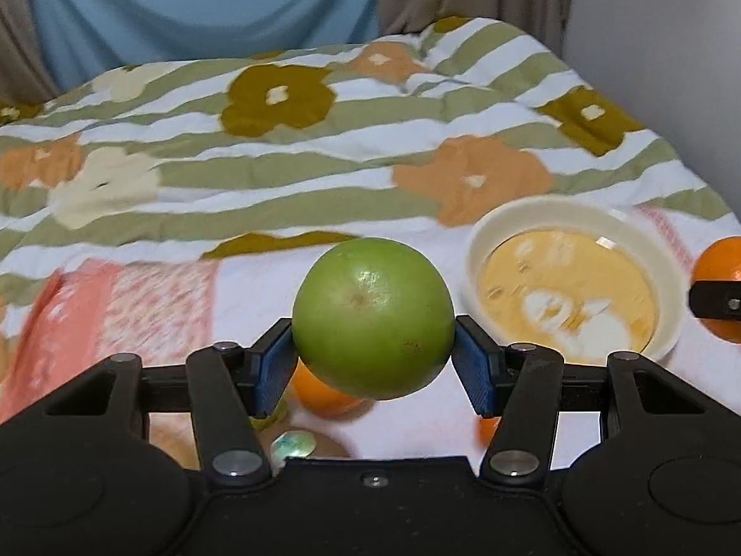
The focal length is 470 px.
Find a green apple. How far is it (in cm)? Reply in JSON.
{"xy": [374, 308], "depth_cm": 12.5}
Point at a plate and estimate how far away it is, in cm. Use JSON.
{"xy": [549, 211], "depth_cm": 42.6}
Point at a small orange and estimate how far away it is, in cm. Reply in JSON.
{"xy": [318, 402], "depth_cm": 28.7}
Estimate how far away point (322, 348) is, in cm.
12.8
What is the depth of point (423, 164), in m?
0.839
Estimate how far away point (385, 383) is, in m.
0.127
